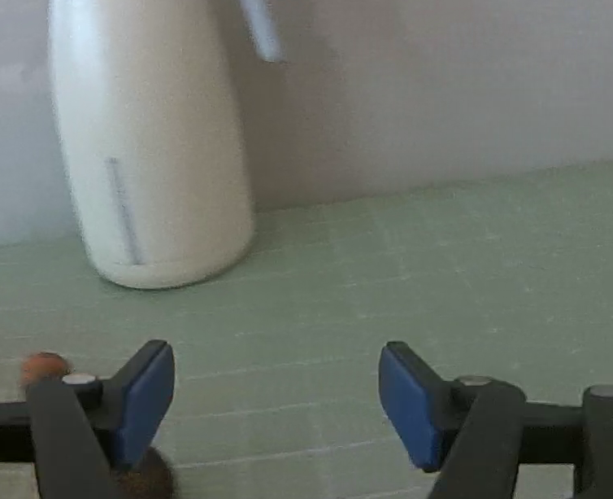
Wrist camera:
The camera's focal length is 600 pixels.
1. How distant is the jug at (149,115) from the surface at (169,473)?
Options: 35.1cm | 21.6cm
21.6cm
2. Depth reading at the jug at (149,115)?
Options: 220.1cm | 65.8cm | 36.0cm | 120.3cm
36.0cm
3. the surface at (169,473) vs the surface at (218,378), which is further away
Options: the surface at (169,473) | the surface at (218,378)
the surface at (218,378)
